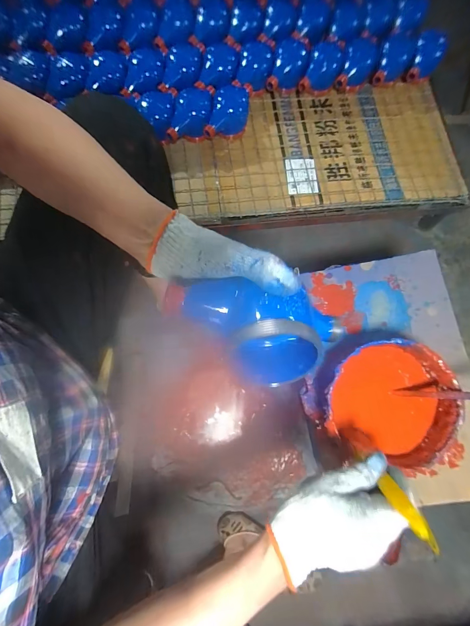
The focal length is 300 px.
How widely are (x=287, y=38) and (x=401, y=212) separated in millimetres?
493

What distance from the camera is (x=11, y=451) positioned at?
0.648ft

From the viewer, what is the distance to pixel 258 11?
70.8cm

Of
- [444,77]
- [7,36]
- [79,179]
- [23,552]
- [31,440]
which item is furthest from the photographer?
[444,77]

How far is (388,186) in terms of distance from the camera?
0.687 meters

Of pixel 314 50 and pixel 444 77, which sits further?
pixel 444 77

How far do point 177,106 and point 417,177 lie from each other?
0.560m

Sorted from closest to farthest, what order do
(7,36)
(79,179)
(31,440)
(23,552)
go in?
(23,552) → (31,440) → (79,179) → (7,36)

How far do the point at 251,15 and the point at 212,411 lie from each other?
94.1cm

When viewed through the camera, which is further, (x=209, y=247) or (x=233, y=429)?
(x=233, y=429)

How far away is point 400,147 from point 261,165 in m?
0.327

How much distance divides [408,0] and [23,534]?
116.7 centimetres

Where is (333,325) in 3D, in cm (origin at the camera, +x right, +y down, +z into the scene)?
(9.3, 1.2, 28.1)

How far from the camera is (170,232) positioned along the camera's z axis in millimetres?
260

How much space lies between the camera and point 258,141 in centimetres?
71.3

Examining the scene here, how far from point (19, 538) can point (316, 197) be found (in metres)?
0.705

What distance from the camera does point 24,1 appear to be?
0.705m

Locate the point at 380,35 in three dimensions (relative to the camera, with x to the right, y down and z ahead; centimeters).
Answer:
(34.2, -65.2, 69.9)

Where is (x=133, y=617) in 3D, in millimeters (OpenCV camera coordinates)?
(-90, 269, 263)

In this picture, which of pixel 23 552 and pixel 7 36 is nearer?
pixel 23 552

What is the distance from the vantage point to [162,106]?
2.098 ft

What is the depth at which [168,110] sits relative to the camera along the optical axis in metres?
0.648

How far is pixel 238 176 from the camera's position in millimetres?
691
